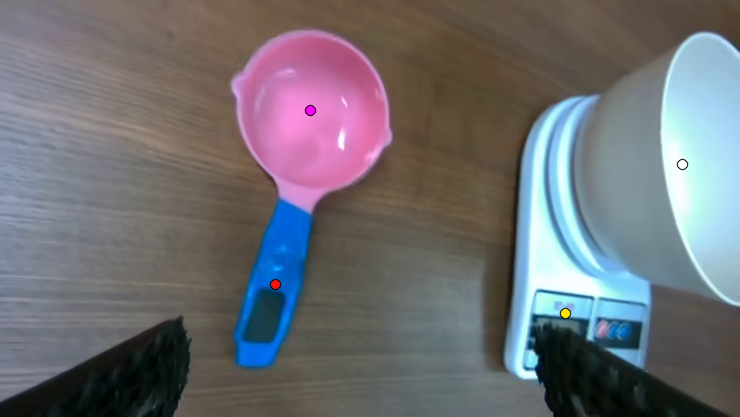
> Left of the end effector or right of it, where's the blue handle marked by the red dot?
Left
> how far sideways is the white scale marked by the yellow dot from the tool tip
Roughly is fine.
6 inches to the right
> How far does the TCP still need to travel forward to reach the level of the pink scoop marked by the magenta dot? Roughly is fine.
5 inches
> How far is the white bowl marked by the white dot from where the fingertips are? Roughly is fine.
13 inches
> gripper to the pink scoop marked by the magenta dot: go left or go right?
Left
